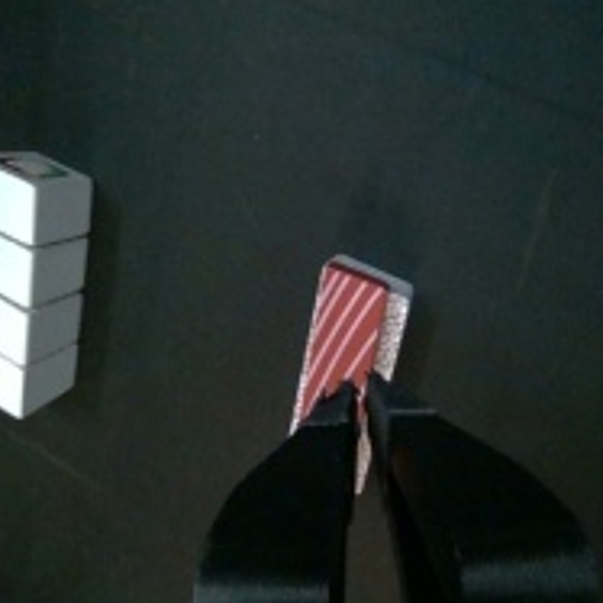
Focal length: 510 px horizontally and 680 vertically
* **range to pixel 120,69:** 24 cm
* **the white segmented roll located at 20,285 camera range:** 24 cm
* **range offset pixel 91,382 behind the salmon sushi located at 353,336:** 8 cm
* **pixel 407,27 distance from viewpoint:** 20 cm
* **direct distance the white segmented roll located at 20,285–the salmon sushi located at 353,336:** 15 cm
